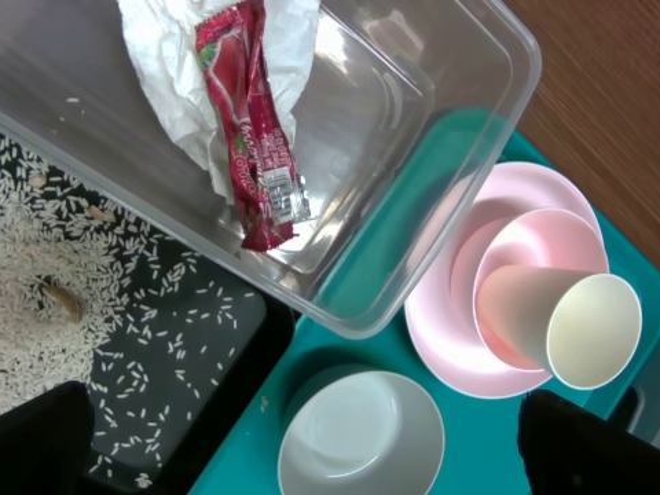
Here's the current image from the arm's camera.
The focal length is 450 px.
To shift a digital zoom from framing the cup to framing the red sauce packet at (268,193), which horizontal direction must the view pan in the image, right or left?
=> Left.
Numbering the items starting from the image's left edge, which gets number 1, the red sauce packet at (268,193) or the cup?
=> The red sauce packet.
If y coordinates were measured upward from the bottom edge of the photo, which of the cup or the red sauce packet at (268,193) would have the smaller y?
=> The cup.
After spinning the image a full circle, would the tray at (481,469) lie right or left of centre?
=> Right.
